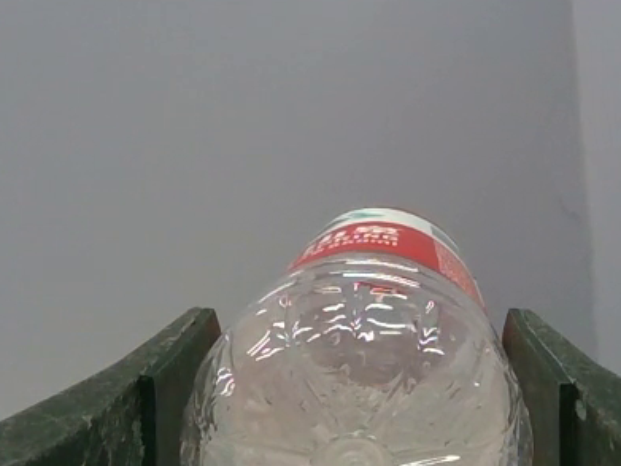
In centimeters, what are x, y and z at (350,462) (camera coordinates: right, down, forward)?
(0.6, 3.6, 10.8)

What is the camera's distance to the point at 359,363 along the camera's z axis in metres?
0.108

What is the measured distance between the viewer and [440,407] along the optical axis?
10.9 cm

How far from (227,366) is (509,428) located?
48 millimetres

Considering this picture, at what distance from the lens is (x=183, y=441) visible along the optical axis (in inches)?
4.66

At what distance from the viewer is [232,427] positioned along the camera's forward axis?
0.362ft

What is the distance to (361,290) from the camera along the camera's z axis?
112 millimetres

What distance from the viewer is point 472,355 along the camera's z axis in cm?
11.3

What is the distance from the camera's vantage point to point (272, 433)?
109 millimetres

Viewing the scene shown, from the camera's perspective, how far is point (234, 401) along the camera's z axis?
0.111m

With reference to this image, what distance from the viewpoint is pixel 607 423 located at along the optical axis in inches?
3.17

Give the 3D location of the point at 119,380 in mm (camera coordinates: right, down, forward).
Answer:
(-28, 22, 106)

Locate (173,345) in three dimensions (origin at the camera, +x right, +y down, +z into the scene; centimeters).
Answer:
(-2.3, 2.0, 12.3)
